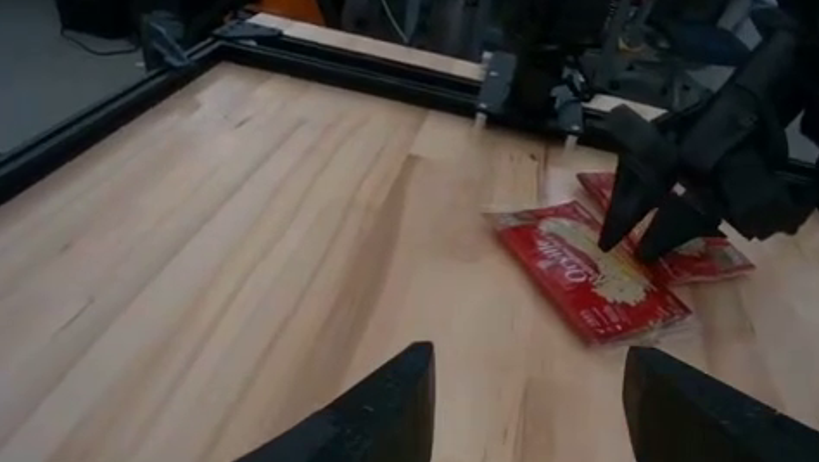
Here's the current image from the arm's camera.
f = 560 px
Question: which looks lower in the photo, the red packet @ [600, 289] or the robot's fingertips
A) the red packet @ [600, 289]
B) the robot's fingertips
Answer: B)

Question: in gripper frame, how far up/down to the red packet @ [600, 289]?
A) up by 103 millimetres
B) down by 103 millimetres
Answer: B)

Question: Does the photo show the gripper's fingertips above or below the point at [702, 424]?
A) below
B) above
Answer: B)

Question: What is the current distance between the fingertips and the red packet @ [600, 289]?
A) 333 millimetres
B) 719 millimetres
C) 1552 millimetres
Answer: A)

